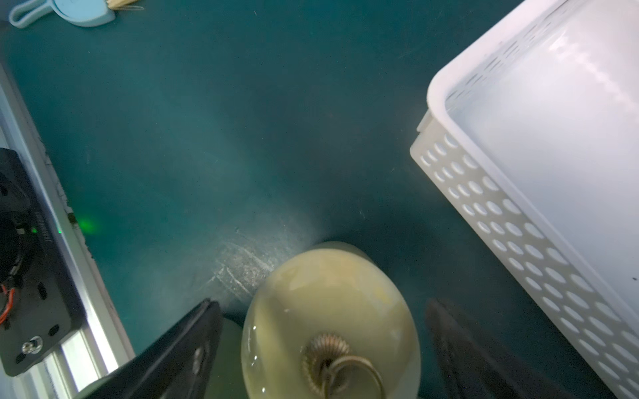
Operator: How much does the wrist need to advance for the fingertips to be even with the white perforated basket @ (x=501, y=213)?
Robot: 5.4 centimeters
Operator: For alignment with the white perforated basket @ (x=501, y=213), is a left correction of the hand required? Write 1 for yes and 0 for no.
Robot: 0
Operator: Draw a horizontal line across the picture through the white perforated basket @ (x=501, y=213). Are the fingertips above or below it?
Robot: below
